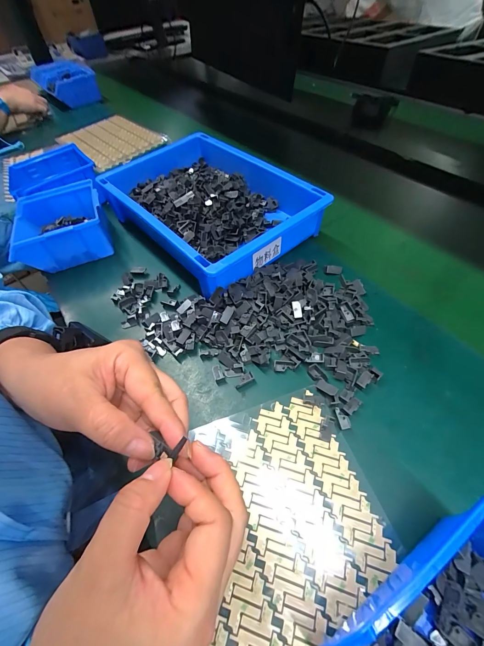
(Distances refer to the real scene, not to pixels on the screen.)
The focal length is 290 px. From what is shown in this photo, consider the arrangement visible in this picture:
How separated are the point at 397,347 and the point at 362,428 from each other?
0.106 m

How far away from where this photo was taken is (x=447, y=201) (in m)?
0.510

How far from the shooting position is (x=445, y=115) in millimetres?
661

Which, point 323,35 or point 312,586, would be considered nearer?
point 312,586

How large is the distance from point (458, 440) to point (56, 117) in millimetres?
1037

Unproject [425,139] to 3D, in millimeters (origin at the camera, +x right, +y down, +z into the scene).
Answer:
(382, -382, 606)

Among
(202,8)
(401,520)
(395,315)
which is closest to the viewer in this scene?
(401,520)

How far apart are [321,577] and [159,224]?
1.258 feet

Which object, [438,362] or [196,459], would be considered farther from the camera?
[438,362]

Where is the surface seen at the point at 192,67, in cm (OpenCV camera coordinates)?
(-15.1, -78.2, 89.1)

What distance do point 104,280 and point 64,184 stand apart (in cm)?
17.0

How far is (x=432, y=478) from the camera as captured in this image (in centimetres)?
24.7

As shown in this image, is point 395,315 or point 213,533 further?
point 395,315

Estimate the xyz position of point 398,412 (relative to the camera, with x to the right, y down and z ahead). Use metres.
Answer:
(0.152, 0.087, 0.283)

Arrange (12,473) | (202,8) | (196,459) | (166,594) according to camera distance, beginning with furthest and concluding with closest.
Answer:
(202,8) → (12,473) → (196,459) → (166,594)

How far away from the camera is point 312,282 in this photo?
0.363 metres

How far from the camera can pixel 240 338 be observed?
33.8 centimetres

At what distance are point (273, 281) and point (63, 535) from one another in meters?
0.310

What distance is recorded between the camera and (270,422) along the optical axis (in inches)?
11.34

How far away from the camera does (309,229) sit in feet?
1.317

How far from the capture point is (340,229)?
459 millimetres

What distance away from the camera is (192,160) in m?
0.517

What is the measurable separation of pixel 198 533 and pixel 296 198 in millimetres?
416
